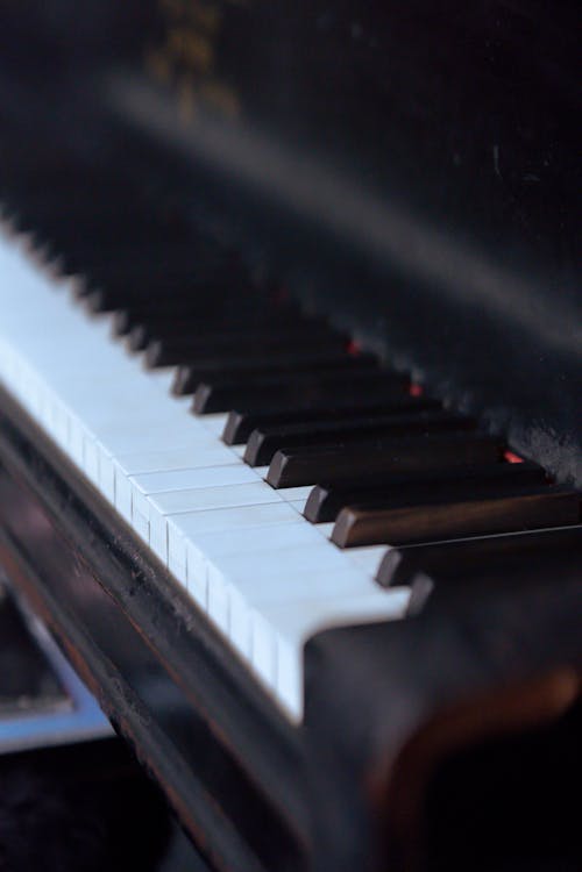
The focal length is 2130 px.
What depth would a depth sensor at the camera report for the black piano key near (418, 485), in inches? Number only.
28.3
